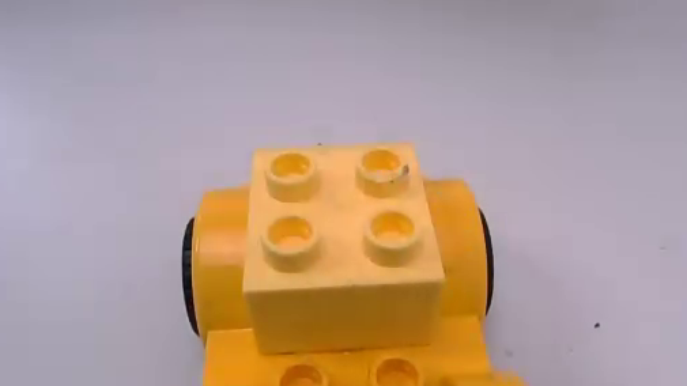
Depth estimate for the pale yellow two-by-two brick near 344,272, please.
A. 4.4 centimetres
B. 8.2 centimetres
B
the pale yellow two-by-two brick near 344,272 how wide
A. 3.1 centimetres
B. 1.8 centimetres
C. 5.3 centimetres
A
